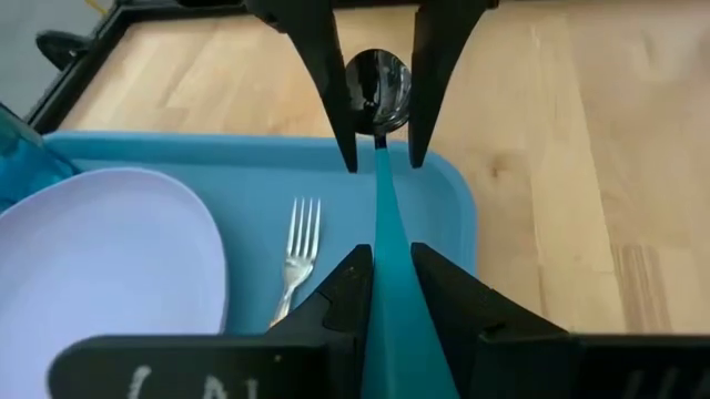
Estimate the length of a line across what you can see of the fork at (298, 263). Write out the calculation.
Actual span ≈ 2.2 cm
Opposite edges: (285, 261), (313, 266)
Span in pixels = √((313 - 285)² + (266 - 261)²) = 28 px
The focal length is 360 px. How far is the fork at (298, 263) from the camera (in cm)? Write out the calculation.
Depth = focal length · actual span / span in pixels = 360 · 2.2 / 28 = 28.3 cm
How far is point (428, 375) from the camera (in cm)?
6.9
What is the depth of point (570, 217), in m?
0.25
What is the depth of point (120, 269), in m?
0.29
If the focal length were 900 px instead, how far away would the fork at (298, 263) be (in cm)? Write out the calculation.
Depth = focal length · actual span / span in pixels = 900 · 2.2 / 28 = 70.7 cm
